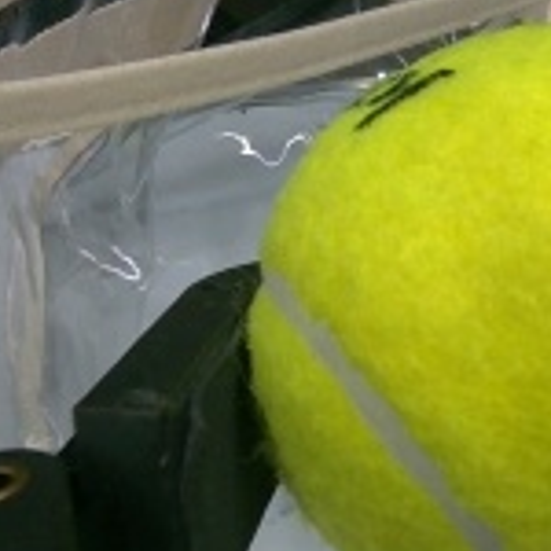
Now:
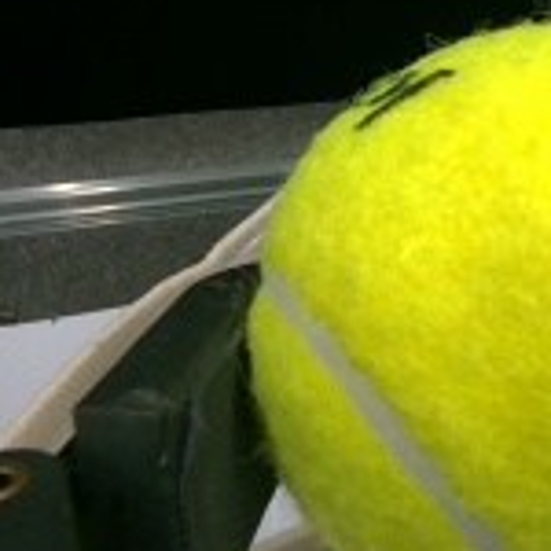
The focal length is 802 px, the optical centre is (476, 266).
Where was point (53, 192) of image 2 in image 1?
hidden
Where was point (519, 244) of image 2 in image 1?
moved
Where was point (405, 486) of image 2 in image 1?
moved
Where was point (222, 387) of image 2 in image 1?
on the gripper
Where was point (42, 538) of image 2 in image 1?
on the gripper
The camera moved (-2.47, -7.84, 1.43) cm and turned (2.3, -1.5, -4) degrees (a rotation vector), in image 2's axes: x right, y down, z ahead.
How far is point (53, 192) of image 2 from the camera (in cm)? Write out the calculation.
Same point in image 1: hidden, so can't triangulate
Depth by eye: about 124.0 cm
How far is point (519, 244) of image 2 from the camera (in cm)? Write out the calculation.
Same point in image 1: it moved, so can't triangulate
Depth by eye: about 6.6 cm
